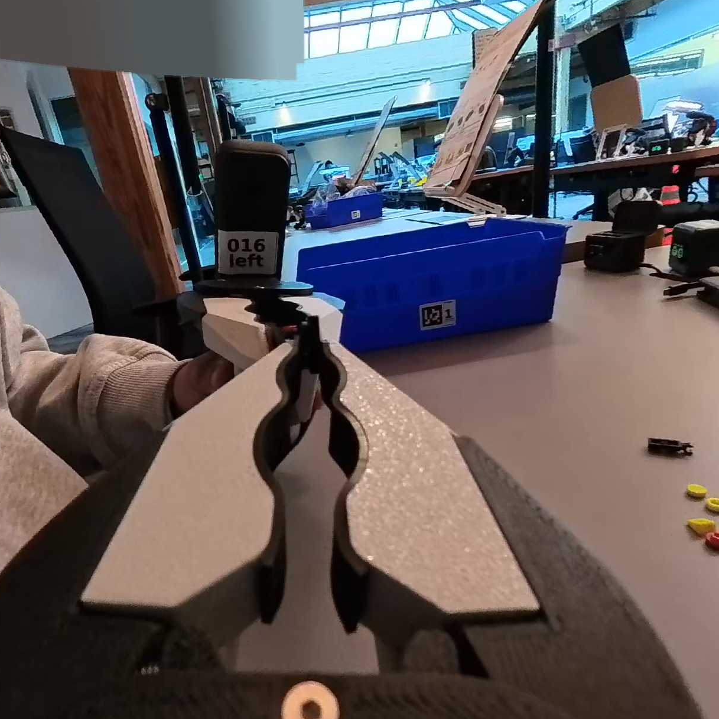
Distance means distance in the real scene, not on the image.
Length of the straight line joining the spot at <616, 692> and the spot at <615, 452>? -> roughly 28.4 cm
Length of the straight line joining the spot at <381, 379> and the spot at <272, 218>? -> roughly 21.9 cm
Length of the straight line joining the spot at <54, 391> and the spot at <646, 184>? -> roughly 277.6 cm
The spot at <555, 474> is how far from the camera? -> roughly 29.4 cm
